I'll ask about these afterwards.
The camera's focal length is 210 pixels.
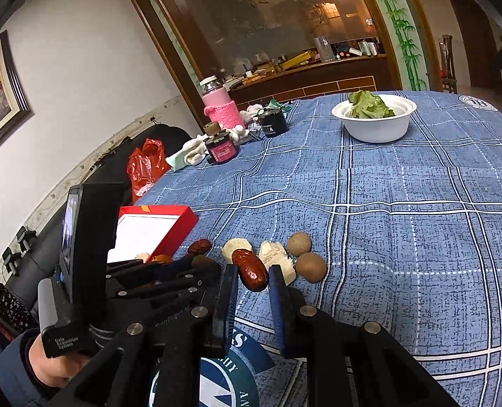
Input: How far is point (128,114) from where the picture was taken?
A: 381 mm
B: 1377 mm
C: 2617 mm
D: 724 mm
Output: B
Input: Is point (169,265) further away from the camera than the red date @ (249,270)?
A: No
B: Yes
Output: B
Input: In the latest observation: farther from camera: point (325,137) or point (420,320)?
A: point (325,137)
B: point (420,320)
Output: A
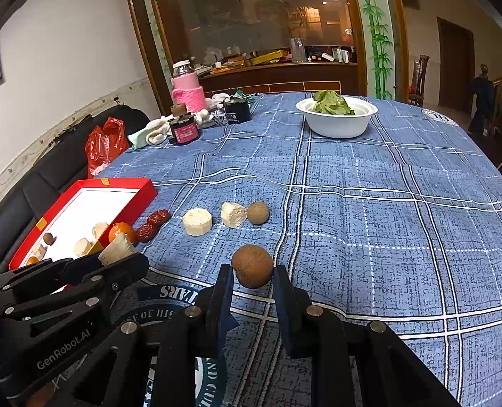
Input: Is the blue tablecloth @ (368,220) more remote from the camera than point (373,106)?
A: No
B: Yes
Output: A
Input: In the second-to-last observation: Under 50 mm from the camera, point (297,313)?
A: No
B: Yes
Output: A
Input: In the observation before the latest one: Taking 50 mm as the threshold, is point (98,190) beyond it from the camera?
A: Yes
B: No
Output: A
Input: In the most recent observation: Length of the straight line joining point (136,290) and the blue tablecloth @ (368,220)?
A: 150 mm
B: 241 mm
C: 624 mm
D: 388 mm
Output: B
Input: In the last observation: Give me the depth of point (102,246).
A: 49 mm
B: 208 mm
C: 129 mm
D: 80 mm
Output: B
